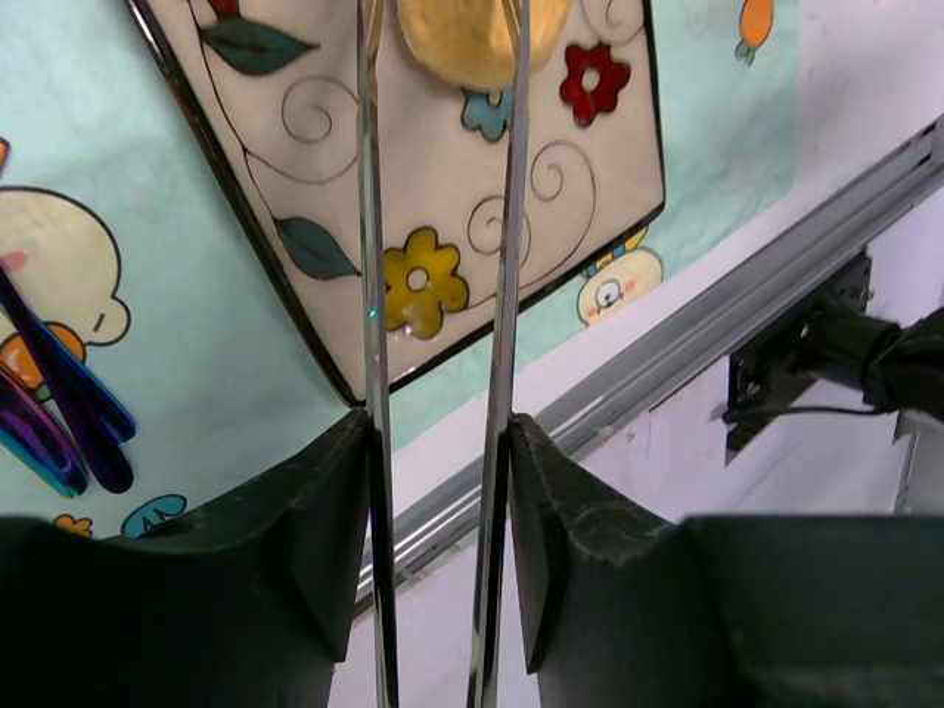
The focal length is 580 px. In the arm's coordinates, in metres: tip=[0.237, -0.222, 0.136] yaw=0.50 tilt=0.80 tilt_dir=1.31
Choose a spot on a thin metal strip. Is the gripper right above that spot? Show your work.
Thin metal strip: at (748, 298)
Spot straight below the gripper: (301, 334)
Offset right in the image ≈ 0.361 m
Offset up in the image ≈ -0.038 m (as if seen from straight overhead; perspective puts the point's pixel above the landing spot)
Image right, in the arm's axes = (cos(yaw), sin(yaw)) = (cos(0.50), sin(0.50)) = (0.878, 0.479)
Image up, in the arm's axes = (-sin(yaw), cos(yaw)) = (-0.479, 0.878)
Move = offset right × image right + offset up × image up = 0.361 × (0.878, 0.479) + (-0.038) × (-0.479, 0.878) = (0.335, 0.140) m
New position = tip + move = (0.237, -0.222) + (0.335, 0.140) = (0.572, -0.082) m
Distance to move = √(0.335² + 0.140²) = 0.363 m
Lined up (within 0.02 m)? 0.363 ≥ 0.02, so no
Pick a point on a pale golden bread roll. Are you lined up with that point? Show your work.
Pale golden bread roll: at (460, 37)
Spot straight below the gripper: (301, 334)
Offset right in the image ≈ 0.061 m
Offset up in the image ≈ 0.107 m
Image right, in the arm's axes = (cos(yaw), sin(yaw)) = (cos(0.50), sin(0.50)) = (0.878, 0.479)
Image up, in the arm's axes = (-sin(yaw), cos(yaw)) = (-0.479, 0.878)
Move = offset right × image right + offset up × image up = 0.061 × (0.878, 0.479) + 0.107 × (-0.479, 0.878) = (0.002, 0.123) m
New position = tip + move = (0.237, -0.222) + (0.002, 0.123) = (0.239, -0.099) m
Distance to move = √(0.002² + 0.123²) = 0.123 m
Lined up (within 0.02 m)? 0.123 ≥ 0.02, so no
